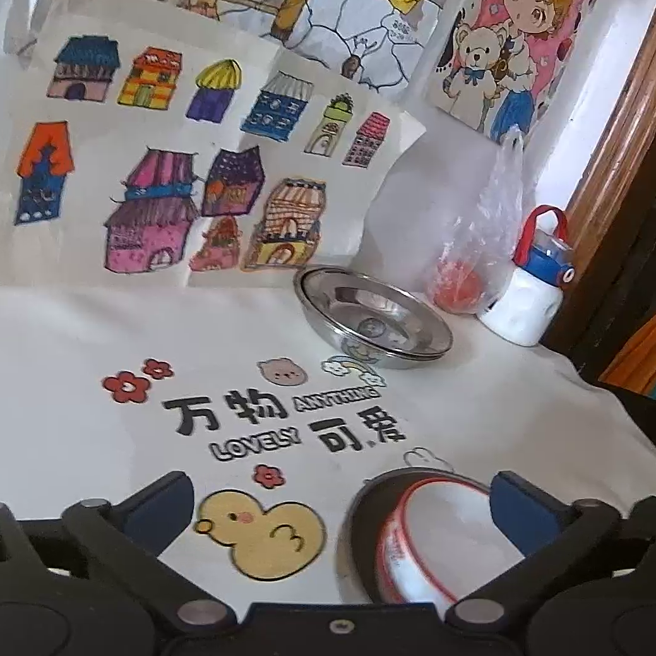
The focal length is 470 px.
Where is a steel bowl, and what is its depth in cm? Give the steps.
Pixel: (369, 319)
Endpoints: (295, 289), (445, 353)
Apparent size = √((445 − 295)² + (353 − 289)²) = 163 px
True size ≈ 15.5 cm
Distance = focal length × true size ÷ apparent size = 470 × 15.5 ÷ 163 = 44.7 cm
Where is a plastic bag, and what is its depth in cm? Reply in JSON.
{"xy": [471, 270], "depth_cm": 59.4}
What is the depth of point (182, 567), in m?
0.202
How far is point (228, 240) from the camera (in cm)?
41.9
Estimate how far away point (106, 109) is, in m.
0.275
